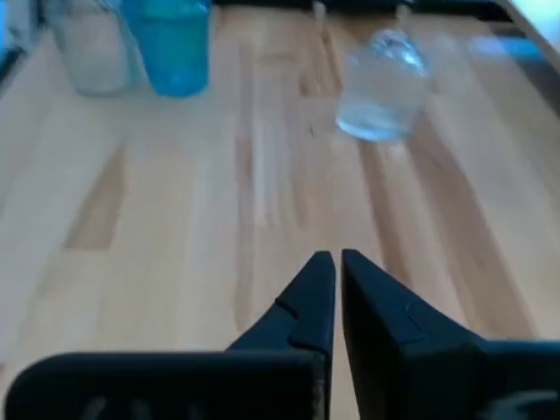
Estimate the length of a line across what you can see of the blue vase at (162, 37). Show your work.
True size: about 5.9 cm
Edges: (135, 37), (208, 37)
Size in pixels = 208 - 135 = 73 px
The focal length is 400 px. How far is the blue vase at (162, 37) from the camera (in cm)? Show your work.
Distance = focal length * true size / size in pixels = 400 * 5.9 / 73 = 32.3 cm
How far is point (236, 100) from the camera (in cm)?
37.3
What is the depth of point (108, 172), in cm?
30.4
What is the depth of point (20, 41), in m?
0.403
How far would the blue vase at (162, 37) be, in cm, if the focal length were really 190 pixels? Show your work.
Distance = focal length * true size / size in pixels = 190 * 5.9 / 73 = 15.4 cm
